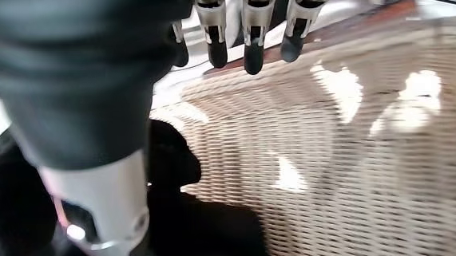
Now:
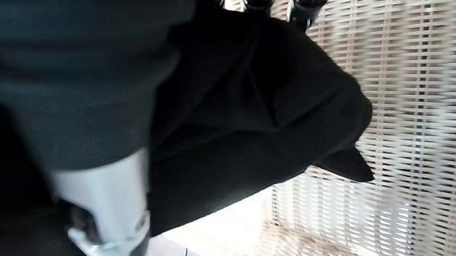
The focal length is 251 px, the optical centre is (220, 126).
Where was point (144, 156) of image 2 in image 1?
on the gripper
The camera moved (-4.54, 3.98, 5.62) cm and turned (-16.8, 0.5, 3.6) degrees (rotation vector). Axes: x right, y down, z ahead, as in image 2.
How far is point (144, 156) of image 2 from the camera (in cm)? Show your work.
In image 1: it moves with the camera, so can't triangulate
Depth ≈ 7.4 cm
